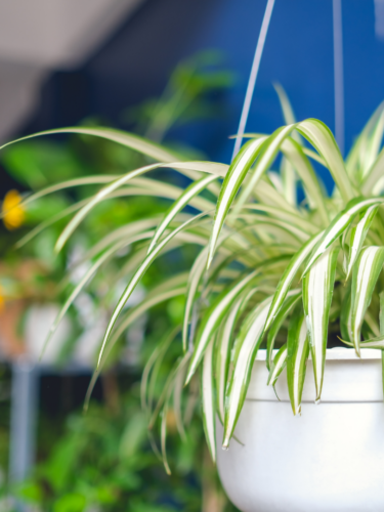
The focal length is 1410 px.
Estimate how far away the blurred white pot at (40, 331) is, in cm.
228.2
